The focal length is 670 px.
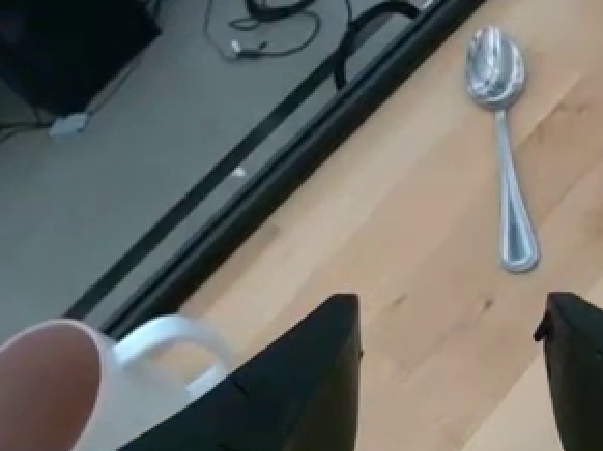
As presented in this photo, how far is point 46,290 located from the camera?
1.961 meters

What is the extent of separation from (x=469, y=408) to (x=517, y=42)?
0.258 meters

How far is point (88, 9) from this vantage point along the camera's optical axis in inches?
91.02

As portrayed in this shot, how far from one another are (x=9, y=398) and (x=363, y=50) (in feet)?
5.033

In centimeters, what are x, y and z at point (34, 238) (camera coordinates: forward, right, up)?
(213.5, -79.5, -4.0)

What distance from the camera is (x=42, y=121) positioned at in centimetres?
249.8

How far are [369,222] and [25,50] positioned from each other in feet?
6.953

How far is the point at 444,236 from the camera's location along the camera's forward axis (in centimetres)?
38.7

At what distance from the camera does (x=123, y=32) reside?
95.20 inches

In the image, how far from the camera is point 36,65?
2.283 meters

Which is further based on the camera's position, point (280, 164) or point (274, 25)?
point (274, 25)

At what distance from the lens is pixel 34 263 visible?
2059 mm

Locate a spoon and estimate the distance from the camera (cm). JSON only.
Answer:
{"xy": [502, 147], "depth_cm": 39.8}

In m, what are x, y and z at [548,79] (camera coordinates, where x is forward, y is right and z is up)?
(0.415, 0.159, 0.094)

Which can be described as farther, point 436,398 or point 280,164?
point 280,164

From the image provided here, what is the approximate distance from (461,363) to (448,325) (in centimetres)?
2.3

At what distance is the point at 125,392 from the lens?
33.0 centimetres

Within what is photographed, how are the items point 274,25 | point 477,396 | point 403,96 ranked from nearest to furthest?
1. point 477,396
2. point 403,96
3. point 274,25
